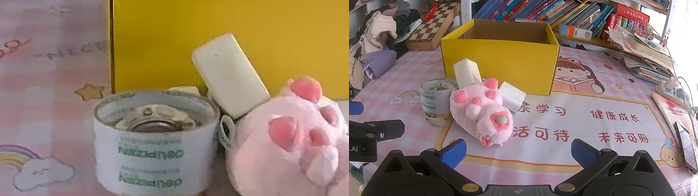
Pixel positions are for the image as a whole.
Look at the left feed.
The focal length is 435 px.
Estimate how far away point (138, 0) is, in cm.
29.6
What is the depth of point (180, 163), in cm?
25.2
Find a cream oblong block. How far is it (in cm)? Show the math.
Pixel: (232, 74)
Edges: (207, 89), (250, 63)
Size in pixels = sqrt((250 - 207)^2 + (89 - 63)^2) = 50 px
Real size ≈ 3.3 cm
Depth = focal length * real size / size in pixels = 435 * 3.3 / 50 = 28.7 cm
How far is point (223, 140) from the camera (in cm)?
26.6
